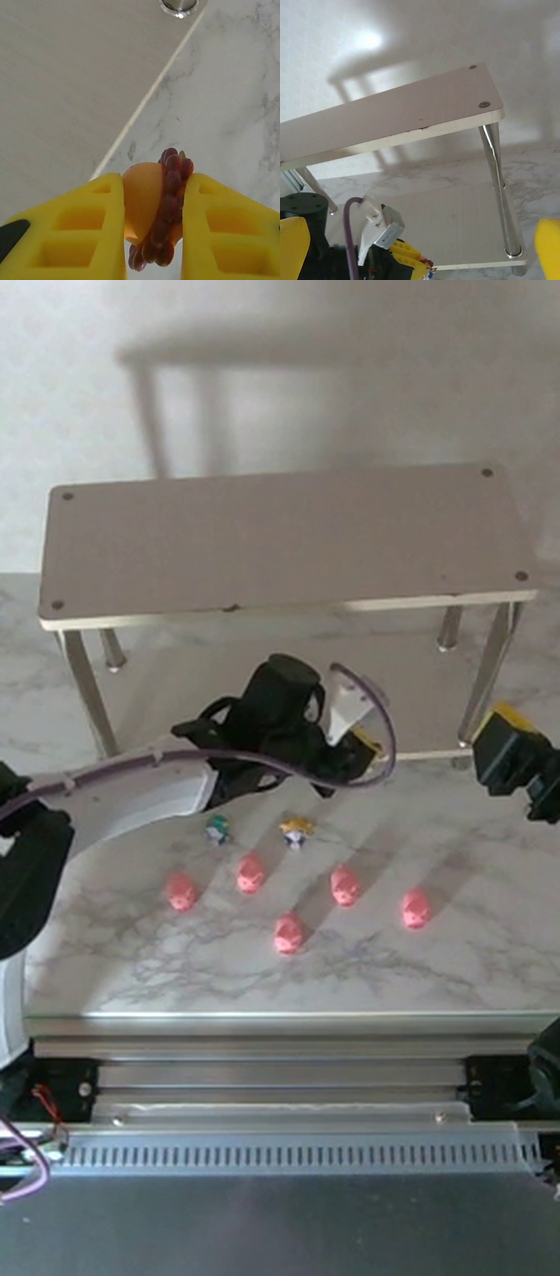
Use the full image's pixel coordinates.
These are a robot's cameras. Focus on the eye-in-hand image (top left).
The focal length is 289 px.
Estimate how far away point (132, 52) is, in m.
0.194
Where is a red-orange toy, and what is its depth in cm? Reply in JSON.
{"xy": [151, 214], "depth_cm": 8.2}
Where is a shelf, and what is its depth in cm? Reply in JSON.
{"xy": [13, 60], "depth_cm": 18.1}
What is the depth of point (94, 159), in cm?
16.1
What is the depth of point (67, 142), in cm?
16.3
